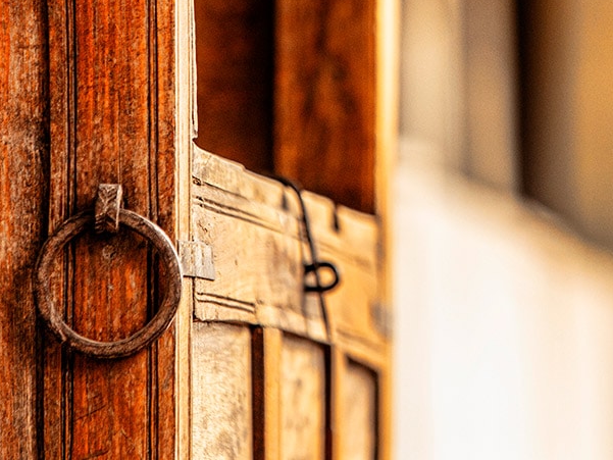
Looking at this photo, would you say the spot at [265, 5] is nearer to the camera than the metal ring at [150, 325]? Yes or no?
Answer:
no
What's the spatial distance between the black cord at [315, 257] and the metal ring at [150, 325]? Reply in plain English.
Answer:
The direct distance between the black cord at [315, 257] and the metal ring at [150, 325] works out to 24 centimeters.
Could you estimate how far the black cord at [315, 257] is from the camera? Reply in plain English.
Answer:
The estimated depth of the black cord at [315, 257] from the camera is 120 centimeters.
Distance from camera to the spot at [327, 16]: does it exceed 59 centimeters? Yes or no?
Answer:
yes
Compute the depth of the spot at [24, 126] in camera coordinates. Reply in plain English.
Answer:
The estimated depth of the spot at [24, 126] from the camera is 99 centimeters.
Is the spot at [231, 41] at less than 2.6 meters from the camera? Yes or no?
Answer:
yes
